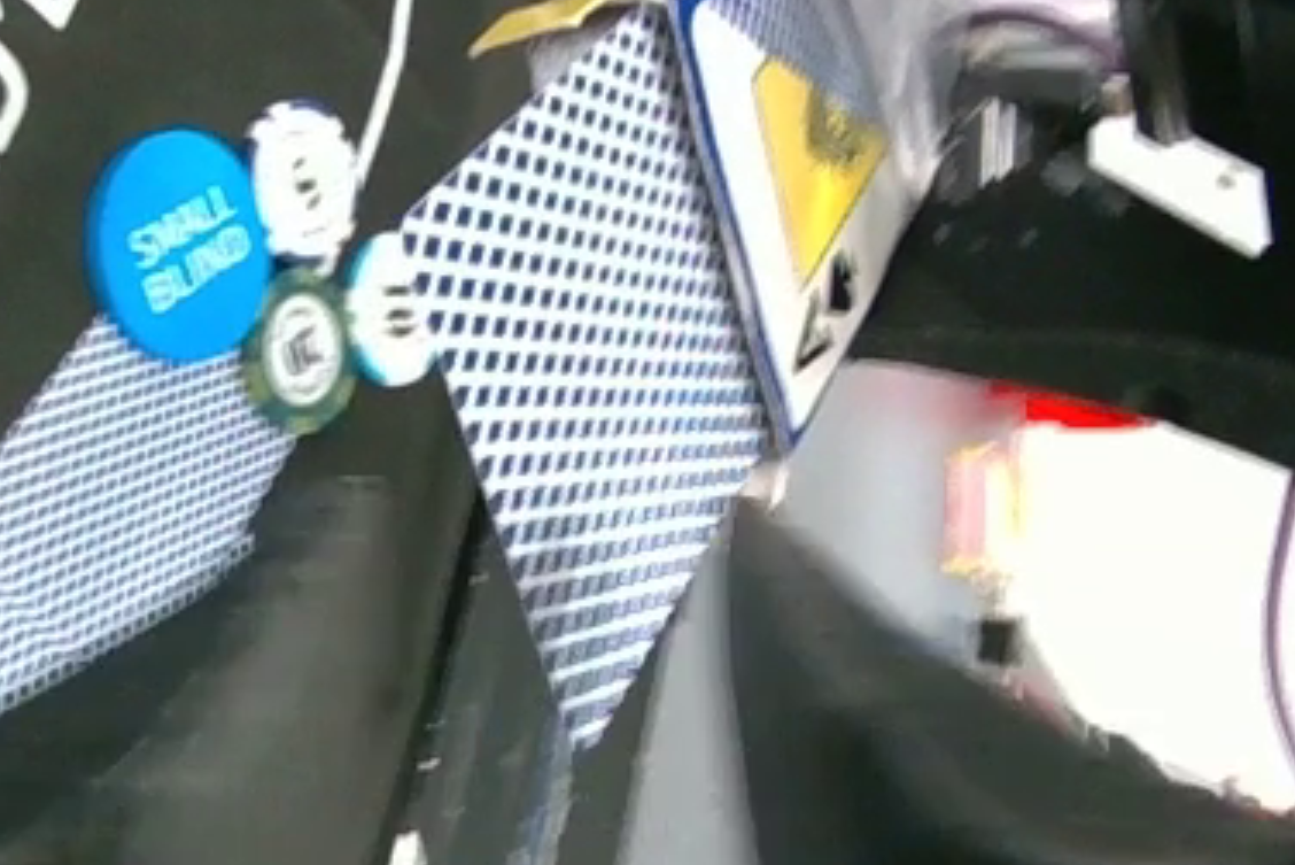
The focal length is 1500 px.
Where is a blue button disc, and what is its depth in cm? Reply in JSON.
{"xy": [173, 211], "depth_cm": 31.8}
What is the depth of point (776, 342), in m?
0.194
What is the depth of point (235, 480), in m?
0.341
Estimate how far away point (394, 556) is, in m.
0.390
